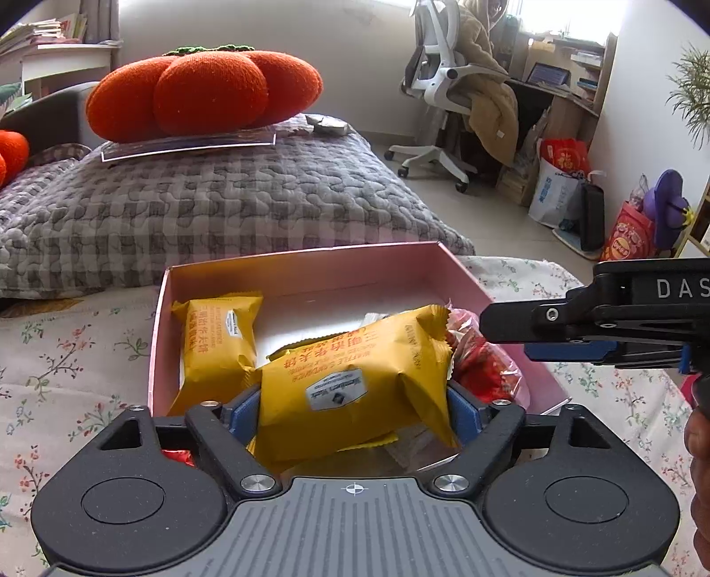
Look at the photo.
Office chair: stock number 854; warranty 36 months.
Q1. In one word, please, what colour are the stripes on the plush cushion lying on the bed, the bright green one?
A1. Orange

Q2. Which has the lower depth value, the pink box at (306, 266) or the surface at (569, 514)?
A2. The surface at (569, 514)

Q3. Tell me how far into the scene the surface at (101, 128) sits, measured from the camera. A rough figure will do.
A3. 27 cm

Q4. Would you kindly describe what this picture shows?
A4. A gripper is holding a yellow packet above an open box of wrapped items on a table, with a bed and an office chair in the room behind.

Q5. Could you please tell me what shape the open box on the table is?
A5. Rectangular

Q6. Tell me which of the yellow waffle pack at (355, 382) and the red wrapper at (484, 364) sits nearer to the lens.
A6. The yellow waffle pack

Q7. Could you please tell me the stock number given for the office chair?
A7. Stock number 854

